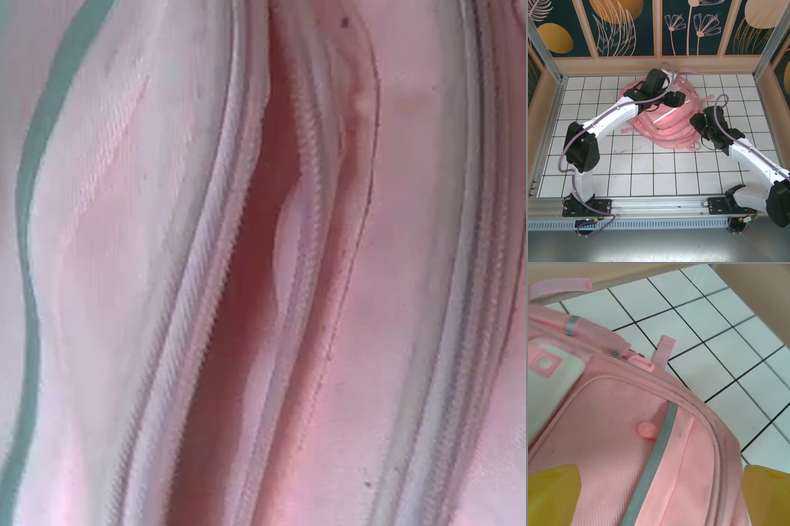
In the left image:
Query: Say how far the zip seams @ x=445, y=279 is from the spot at pixel x=135, y=244. (in centimetres)
Result: 5.4
Query: I want to know how far the spot at pixel x=474, y=353 is from the spot at pixel x=495, y=239. (in centimetres)
Result: 1.9
Query: the depth at the zip seams @ x=445, y=279? (in centimetres)
Result: 13.4
Query: What is the direct line distance between the spot at pixel x=294, y=28 and the spot at pixel x=259, y=82? (in centimetres)
Result: 1.2
Query: Tell me the distance between the camera and the spot at pixel x=495, y=239. (in centimetres)
Result: 13.5
